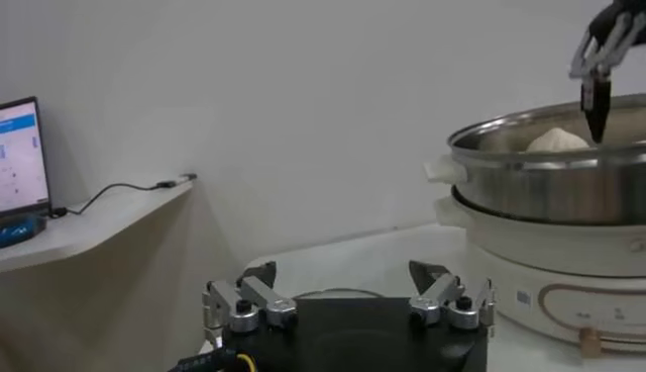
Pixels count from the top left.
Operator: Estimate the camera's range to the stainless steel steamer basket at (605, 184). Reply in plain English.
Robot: From the viewpoint of this photo, the stainless steel steamer basket at (605, 184) is 280 millimeters away.
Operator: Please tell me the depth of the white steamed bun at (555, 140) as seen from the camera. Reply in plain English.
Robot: The white steamed bun at (555, 140) has a depth from the camera of 447 millimeters.
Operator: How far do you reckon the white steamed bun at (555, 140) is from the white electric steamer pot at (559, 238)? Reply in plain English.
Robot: distance from the white steamed bun at (555, 140) to the white electric steamer pot at (559, 238) is roughly 192 millimeters
